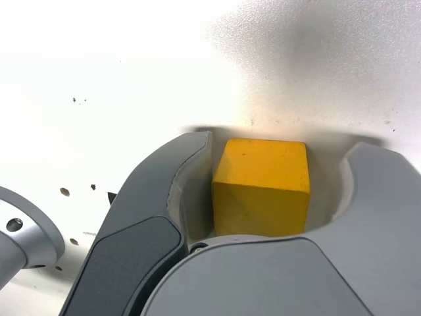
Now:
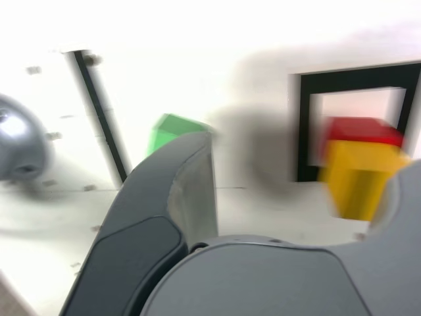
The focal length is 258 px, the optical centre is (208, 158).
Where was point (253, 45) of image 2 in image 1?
hidden
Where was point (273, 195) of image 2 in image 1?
out of view
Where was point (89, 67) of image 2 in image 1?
hidden
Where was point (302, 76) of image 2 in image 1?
hidden
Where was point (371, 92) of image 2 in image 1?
out of view
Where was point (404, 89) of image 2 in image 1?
out of view
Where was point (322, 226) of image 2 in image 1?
out of view
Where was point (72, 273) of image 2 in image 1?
out of view
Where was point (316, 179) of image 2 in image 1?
out of view
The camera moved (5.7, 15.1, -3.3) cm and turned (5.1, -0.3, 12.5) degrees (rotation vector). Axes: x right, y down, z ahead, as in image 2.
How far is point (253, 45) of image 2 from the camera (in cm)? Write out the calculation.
In image 1: hidden, so can't triangulate
Depth by eye: about 20.0 cm
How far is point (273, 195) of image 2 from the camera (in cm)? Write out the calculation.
In image 1: out of view, so can't triangulate
Depth by eye: about 26.9 cm
